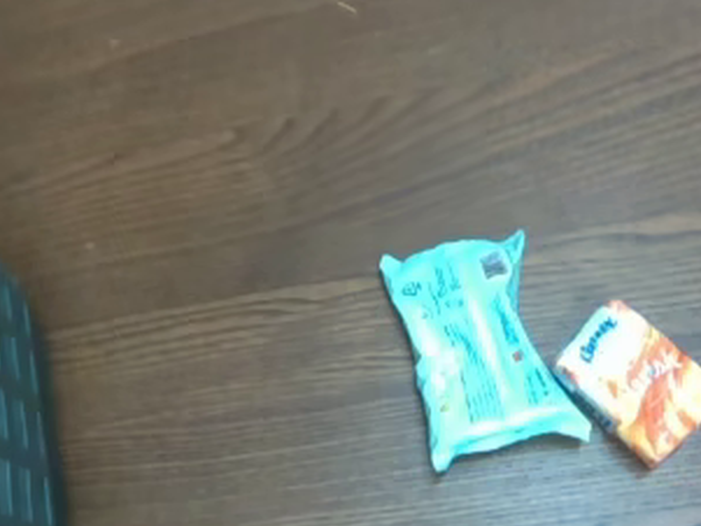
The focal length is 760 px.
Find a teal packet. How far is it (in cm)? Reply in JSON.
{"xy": [494, 399], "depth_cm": 39.2}
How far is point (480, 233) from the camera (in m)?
0.455
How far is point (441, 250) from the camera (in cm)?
43.9
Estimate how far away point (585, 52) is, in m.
0.487
